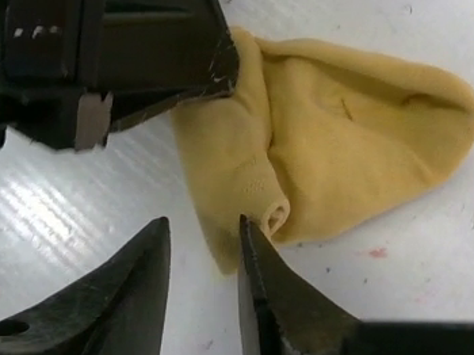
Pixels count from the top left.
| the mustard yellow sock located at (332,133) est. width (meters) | 0.064 |
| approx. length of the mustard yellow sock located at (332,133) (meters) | 0.091 |
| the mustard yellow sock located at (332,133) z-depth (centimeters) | 17.5 |
